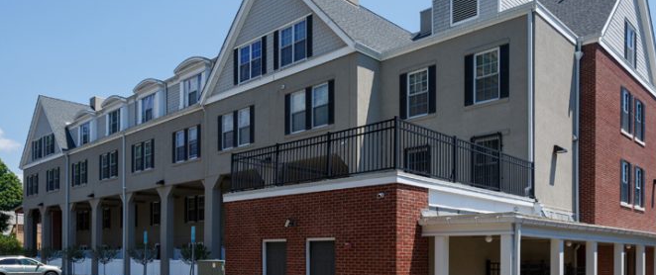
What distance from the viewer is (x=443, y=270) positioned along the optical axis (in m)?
13.1

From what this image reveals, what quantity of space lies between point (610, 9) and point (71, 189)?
35.0 metres

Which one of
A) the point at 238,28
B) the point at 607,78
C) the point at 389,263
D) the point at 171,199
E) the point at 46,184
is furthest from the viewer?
the point at 46,184

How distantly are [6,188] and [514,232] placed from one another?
233 feet

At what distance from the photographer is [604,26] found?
20580 millimetres

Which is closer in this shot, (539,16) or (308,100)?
(539,16)

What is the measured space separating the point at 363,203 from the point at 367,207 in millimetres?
151

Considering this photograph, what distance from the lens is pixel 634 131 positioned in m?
23.6

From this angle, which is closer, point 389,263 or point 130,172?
point 389,263

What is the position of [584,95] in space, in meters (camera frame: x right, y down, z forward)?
(8.00, -1.32, 20.20)

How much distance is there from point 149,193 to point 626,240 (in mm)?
27744

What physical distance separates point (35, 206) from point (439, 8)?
127 ft

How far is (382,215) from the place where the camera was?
13.3m

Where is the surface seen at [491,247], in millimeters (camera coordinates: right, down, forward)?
(4002, 2712, 15953)

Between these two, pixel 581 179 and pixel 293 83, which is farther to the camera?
pixel 293 83

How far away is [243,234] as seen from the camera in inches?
673

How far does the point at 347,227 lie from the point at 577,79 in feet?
33.9

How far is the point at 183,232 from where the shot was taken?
37.5 meters

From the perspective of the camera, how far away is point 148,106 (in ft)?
121

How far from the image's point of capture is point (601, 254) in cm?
2095

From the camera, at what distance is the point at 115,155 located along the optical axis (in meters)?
38.8

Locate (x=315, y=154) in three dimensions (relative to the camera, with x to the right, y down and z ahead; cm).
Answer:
(-39, 56, 2151)

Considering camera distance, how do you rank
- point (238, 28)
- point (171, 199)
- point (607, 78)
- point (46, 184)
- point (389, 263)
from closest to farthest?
1. point (389, 263)
2. point (607, 78)
3. point (238, 28)
4. point (171, 199)
5. point (46, 184)
